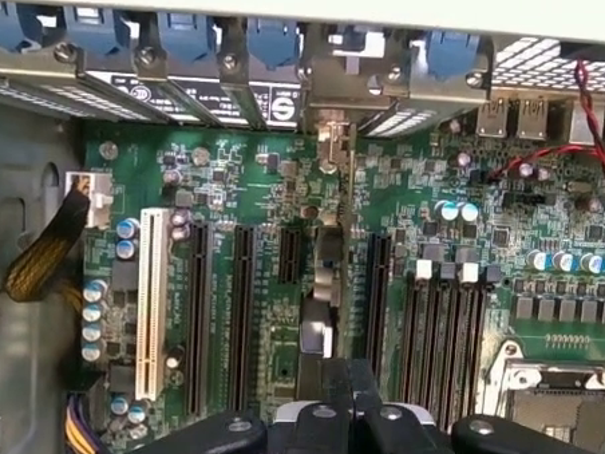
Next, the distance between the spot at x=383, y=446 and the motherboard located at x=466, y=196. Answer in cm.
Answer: Around 16.8 centimetres
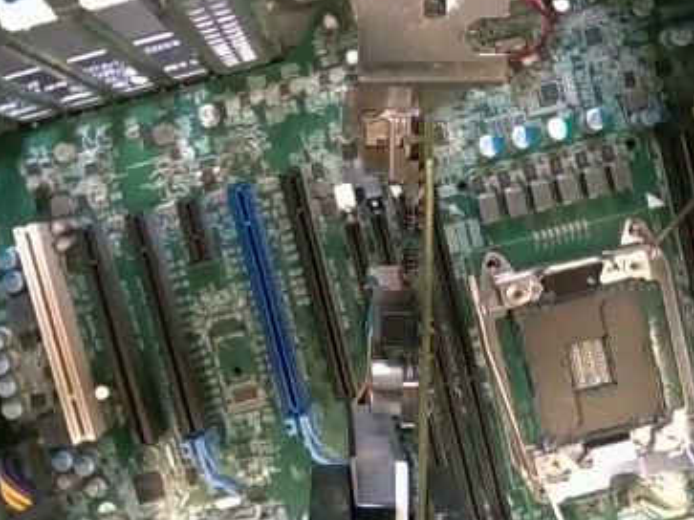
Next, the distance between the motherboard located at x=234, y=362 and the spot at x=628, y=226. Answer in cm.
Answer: Around 16.1 centimetres
